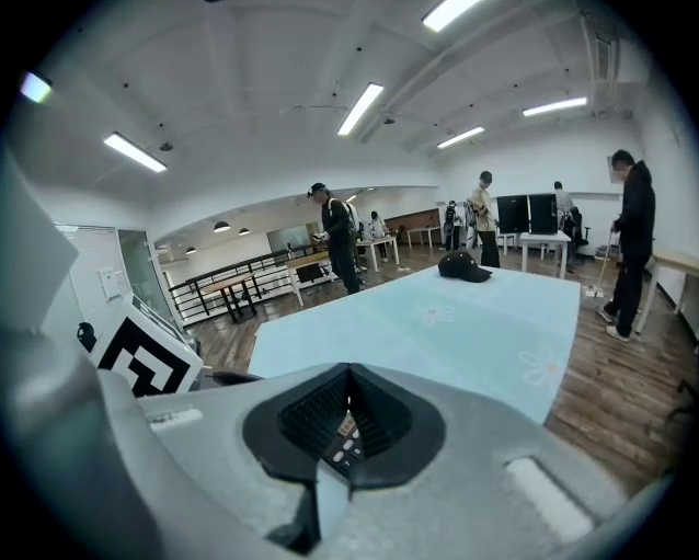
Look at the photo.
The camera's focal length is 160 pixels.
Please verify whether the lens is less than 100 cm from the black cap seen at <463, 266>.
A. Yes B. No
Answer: A
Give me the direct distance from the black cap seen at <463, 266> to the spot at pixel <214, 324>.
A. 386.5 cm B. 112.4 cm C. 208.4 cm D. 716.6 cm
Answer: A
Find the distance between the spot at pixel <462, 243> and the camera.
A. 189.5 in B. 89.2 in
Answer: A
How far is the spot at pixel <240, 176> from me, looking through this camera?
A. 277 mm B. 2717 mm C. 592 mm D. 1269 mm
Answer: B
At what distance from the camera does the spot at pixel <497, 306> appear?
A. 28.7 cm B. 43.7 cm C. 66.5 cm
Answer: B
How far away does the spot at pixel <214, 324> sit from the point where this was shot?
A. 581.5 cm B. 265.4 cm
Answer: B
